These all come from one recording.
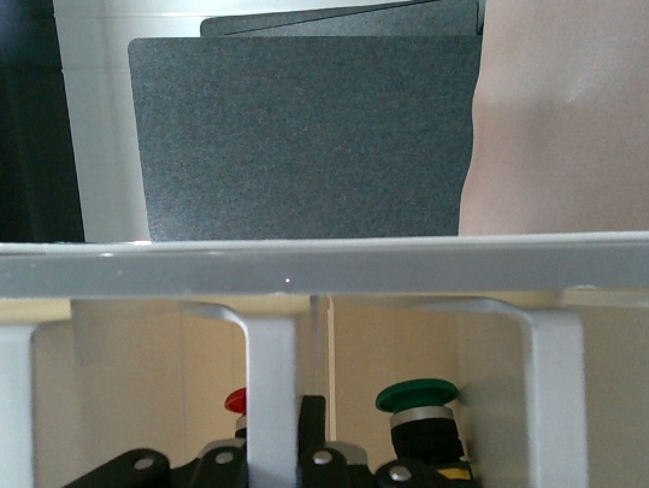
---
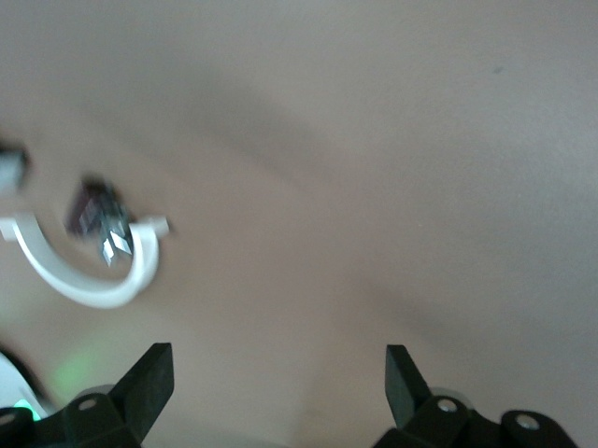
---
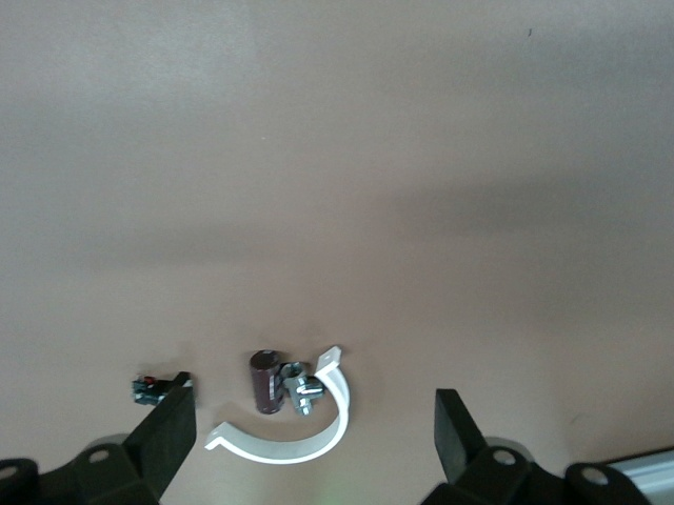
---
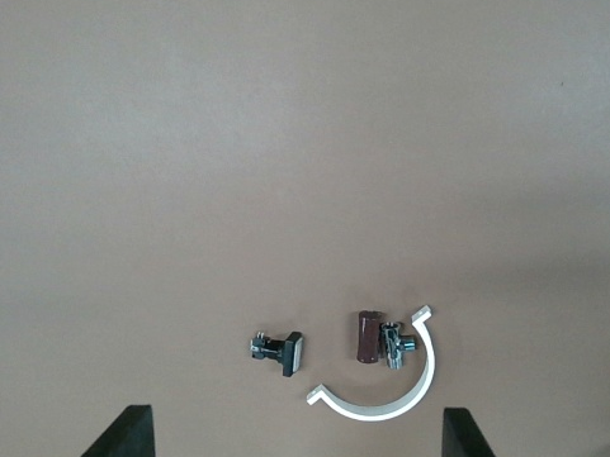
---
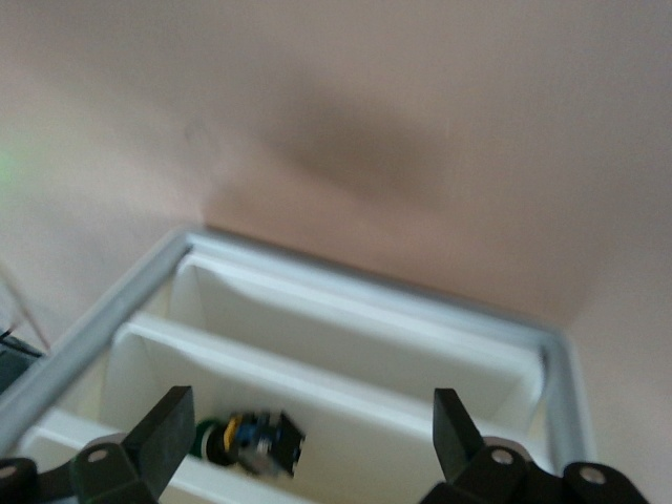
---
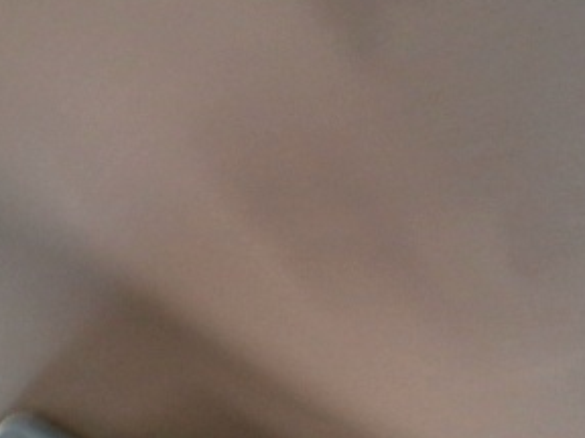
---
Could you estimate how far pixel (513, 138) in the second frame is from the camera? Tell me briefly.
It's about 25.4 cm away.

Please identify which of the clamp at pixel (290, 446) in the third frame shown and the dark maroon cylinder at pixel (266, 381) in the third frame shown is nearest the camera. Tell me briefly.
The dark maroon cylinder is nearer the lens.

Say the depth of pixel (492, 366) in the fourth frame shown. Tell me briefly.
It's roughly 61.5 cm from the lens.

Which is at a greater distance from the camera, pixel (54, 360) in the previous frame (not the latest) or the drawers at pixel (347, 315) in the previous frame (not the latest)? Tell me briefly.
It's the drawers at pixel (347, 315) in the previous frame (not the latest).

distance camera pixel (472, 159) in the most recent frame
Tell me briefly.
22.2 cm from the camera.

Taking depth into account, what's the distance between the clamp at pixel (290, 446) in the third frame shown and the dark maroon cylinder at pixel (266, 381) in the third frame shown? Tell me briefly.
Around 11.9 cm.

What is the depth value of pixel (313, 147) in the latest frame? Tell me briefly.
It's roughly 23.5 cm from the lens.

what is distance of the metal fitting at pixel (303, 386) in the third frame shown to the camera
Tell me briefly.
Estimated at 41.1 cm.

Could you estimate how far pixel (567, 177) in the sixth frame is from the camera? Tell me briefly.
I'd say 21.8 cm.

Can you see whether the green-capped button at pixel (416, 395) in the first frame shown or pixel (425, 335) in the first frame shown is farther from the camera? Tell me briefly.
It's pixel (425, 335) in the first frame shown.

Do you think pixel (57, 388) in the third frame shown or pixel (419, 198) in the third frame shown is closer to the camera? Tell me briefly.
Going with pixel (419, 198) in the third frame shown.

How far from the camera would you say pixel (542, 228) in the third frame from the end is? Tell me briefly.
Pixel (542, 228) in the third frame from the end sits about 58.2 cm away.

